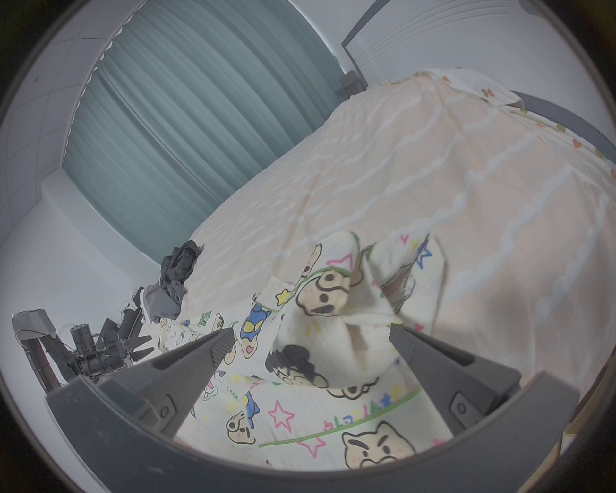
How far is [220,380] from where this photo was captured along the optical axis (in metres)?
0.156

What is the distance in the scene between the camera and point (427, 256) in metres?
0.126

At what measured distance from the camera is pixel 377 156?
0.877 ft

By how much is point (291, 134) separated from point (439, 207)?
5.126ft

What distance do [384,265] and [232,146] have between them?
1.703 metres

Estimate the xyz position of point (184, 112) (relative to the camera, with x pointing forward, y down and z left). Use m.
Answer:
(1.012, -1.200, 1.099)

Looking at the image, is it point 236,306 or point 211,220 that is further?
point 211,220

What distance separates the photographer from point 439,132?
0.188 meters

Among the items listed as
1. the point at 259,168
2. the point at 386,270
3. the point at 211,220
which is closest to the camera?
the point at 386,270

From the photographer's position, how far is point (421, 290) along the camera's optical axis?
118 mm

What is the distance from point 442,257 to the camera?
119mm

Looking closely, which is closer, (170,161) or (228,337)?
(228,337)

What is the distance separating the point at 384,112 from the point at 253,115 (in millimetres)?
1388

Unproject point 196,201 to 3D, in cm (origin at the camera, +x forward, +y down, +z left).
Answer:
(158.5, -50.4, 122.1)

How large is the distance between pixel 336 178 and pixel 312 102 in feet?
4.590

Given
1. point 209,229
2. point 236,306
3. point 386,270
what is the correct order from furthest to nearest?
point 209,229 → point 236,306 → point 386,270

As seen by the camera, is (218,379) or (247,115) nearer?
(218,379)

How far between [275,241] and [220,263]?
226 mm

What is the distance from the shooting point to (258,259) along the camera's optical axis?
327 mm

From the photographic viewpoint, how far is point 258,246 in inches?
14.27

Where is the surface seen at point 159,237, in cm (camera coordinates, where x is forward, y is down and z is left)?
(177.6, -13.6, 199.0)

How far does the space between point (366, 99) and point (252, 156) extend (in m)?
1.309

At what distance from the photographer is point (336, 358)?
9.5 centimetres
